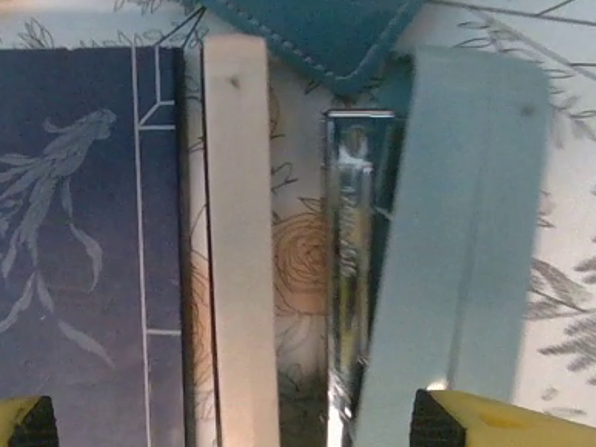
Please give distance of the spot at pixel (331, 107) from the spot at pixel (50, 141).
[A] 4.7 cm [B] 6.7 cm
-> B
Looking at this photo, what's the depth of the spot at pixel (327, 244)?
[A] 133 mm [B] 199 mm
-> A
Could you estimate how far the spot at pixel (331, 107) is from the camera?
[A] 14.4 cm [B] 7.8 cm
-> A
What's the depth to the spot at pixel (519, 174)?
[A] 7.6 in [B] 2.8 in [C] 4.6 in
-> C
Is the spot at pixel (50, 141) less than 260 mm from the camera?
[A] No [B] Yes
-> B
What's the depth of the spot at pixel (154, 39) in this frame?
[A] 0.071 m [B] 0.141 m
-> B
